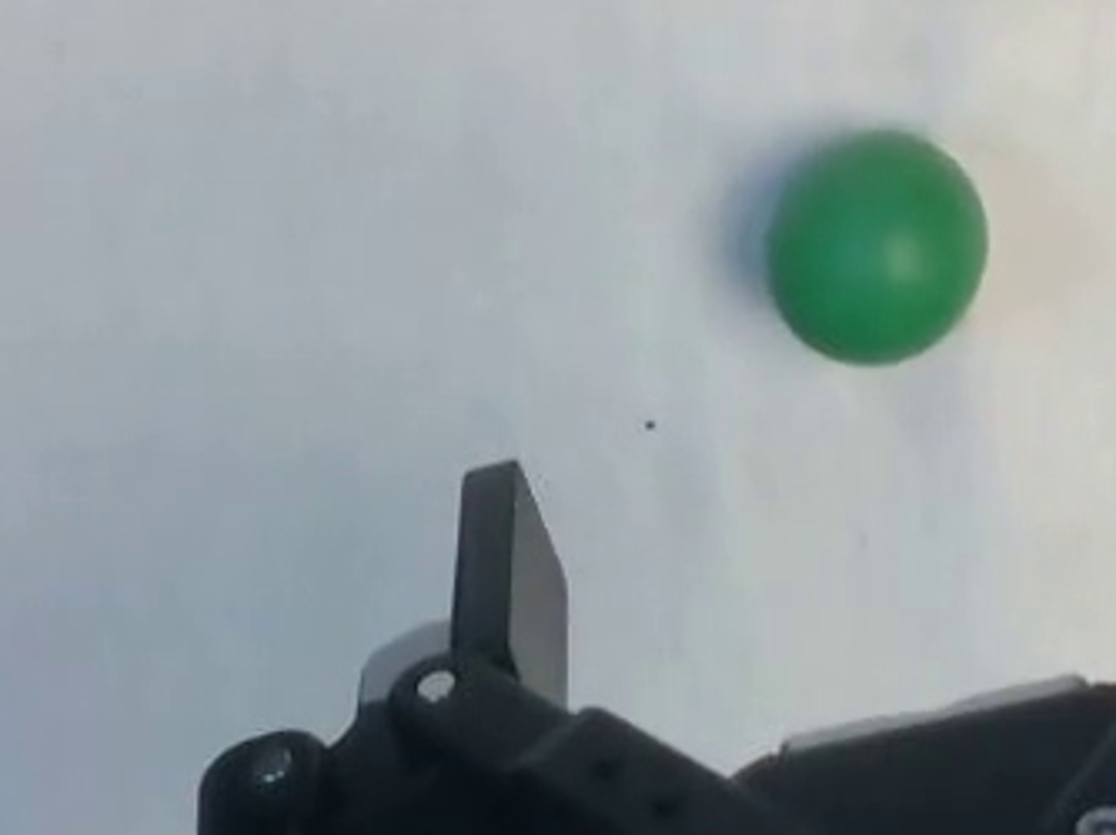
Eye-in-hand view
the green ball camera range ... 378 mm
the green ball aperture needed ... 40 mm
